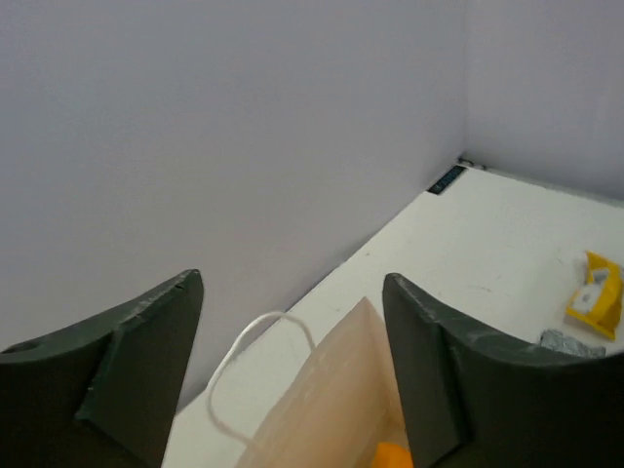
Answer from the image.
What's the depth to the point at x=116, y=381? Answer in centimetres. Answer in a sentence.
I'd estimate 8.9 centimetres.
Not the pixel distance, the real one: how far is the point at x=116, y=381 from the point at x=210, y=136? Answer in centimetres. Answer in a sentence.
I'd say 40.9 centimetres.
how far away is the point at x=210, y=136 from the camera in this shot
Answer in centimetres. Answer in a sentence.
The camera is 46.0 centimetres from the point at x=210, y=136.
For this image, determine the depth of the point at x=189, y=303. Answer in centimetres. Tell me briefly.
Depth: 14.1 centimetres.
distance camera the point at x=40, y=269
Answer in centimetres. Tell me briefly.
Roughly 39.5 centimetres from the viewpoint.
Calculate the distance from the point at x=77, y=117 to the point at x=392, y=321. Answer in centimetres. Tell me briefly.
Close to 36.7 centimetres.
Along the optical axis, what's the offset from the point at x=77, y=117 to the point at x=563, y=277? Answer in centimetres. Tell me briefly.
21.2 centimetres behind.
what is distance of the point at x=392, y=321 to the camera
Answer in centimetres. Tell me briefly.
About 14.1 centimetres from the camera.
